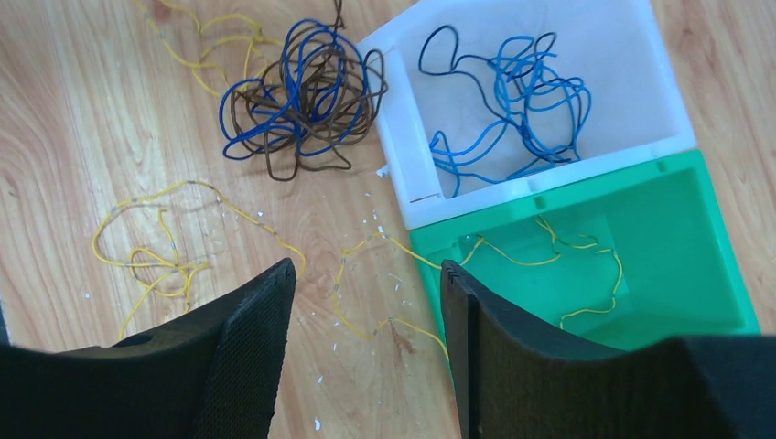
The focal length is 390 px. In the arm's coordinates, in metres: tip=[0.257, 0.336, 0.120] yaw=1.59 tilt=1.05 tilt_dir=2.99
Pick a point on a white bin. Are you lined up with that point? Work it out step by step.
White bin: at (641, 46)
Where the gripper would land if lowered straight down: (327, 272)
Offset right in the image ~ 0.184 m
Offset up in the image ~ 0.141 m
Image right, in the arm's axes = (cos(yaw), sin(yaw)) = (cos(1.59), sin(1.59)) = (-0.019, 1.000)
Image up, in the arm's axes = (-sin(yaw), cos(yaw)) = (-1.000, -0.019)
Move = offset right * image right + offset up * image up = 0.184 * (-0.019, 1.000) + 0.141 * (-1.000, -0.019) = (-0.144, 0.181) m
Target = tip + move = (0.257, 0.336) + (-0.144, 0.181) = (0.113, 0.517) m
Distance to move = sqrt((-0.144)**2 + 0.181**2) = 0.231 m
Lined up (within 0.02 m)? 0.231 >= 0.02, so no
